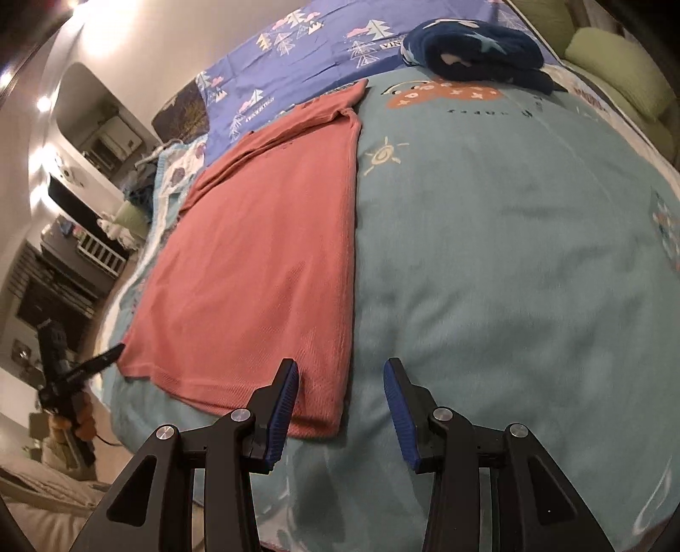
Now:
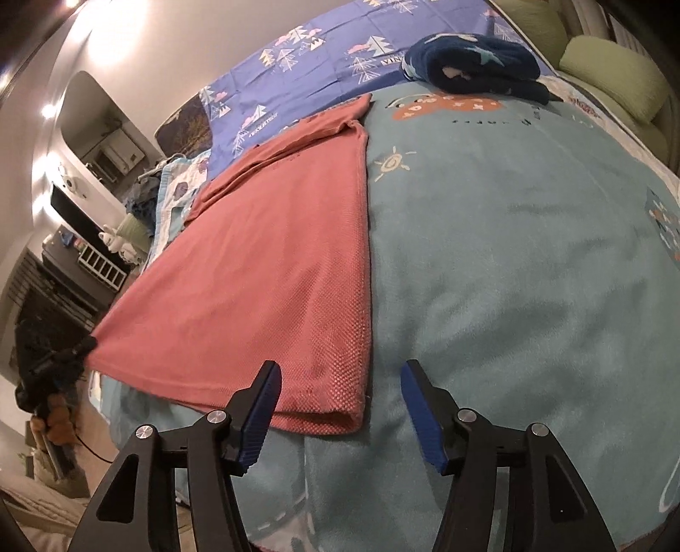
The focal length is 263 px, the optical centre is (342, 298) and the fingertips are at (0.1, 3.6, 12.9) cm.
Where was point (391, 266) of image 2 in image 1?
[375, 267]
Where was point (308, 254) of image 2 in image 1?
[295, 251]
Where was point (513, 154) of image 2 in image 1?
[511, 150]
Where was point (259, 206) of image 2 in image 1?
[250, 198]
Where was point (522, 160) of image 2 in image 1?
[519, 155]
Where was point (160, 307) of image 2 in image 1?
[156, 301]
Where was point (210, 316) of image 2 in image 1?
[202, 312]
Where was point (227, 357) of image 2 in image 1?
[218, 355]
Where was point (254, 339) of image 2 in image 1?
[242, 338]
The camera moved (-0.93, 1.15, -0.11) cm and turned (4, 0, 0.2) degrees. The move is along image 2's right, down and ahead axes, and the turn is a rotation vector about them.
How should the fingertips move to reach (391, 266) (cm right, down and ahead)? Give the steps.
Match in image 1: (375, 267)
Lens distortion: small
With the camera's turn undone = (375, 267) rotated by (-4, 0, -0.2) degrees = (375, 285)
Parallax in y = 285 - 266 = 19 px
Pixels from centre = 285 - 298 = -13 px
Depth = (focal length × move down - pixels from centre × move ahead) / parallax = (263 × 1.15 - (-13) × (-0.11)) / 19 = (302.45 - 1.43) / 19 = 301.02 / 19 = 15.8 cm
Right of the camera = (x - centre x) × depth / focal length = (391 - 342) × 15.8 / 263 = 2.9 cm
Down from the camera = (y - centre y) × depth / focal length = (266 - 298) × 15.8 / 263 = -1.9 cm
From the fingertips = (right, down, depth) - fingertips = (2.9, -1.9, 15.8) - (0.1, 3.6, 12.9) = (2.8, -5.5, 2.9) cm
Is that point where the fingertips would close? no
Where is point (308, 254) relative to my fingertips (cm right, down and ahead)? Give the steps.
Match in image 1: (295, 251)
Lens distortion: small
With the camera's turn undone = (295, 251) rotated by (-4, 0, -0.2) degrees = (295, 270)
Parallax in y = 270 - 254 = 16 px
Pixels from centre = 270 - 298 = -28 px
Depth = (focal length × move down - pixels from centre × move ahead) / parallax = (263 × 1.15 - (-28) × (-0.11)) / 16 = (302.45 - 3.08) / 16 = 299.37 / 16 = 18.7 cm
Right of the camera = (x - centre x) × depth / focal length = (308 - 342) × 18.7 / 263 = -2.4 cm
Down from the camera = (y - centre y) × depth / focal length = (254 - 298) × 18.7 / 263 = -3.1 cm
From the fingertips = (right, down, depth) - fingertips = (-2.4, -3.1, 18.7) - (0.1, 3.6, 12.9) = (-2.5, -6.7, 5.8) cm
Is that point where the fingertips would close? no
